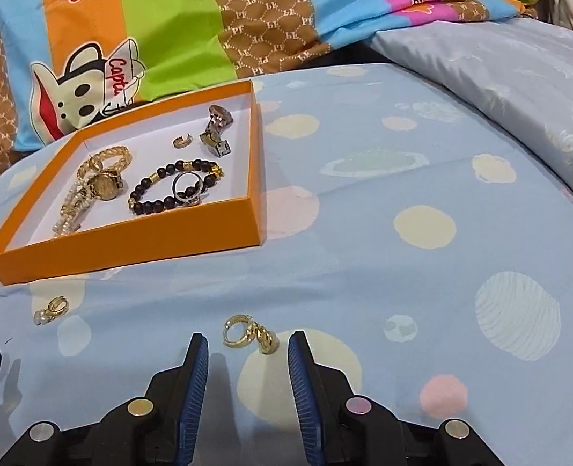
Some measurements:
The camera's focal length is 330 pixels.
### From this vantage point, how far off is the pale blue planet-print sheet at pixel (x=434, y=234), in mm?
164 mm

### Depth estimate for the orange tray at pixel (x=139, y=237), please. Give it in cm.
16.6 cm

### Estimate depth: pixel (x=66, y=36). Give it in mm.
377 mm

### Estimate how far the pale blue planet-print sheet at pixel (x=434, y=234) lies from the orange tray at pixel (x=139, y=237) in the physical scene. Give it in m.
0.157 m

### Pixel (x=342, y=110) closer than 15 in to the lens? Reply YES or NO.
YES

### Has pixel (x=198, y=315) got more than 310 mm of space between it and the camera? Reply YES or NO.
NO

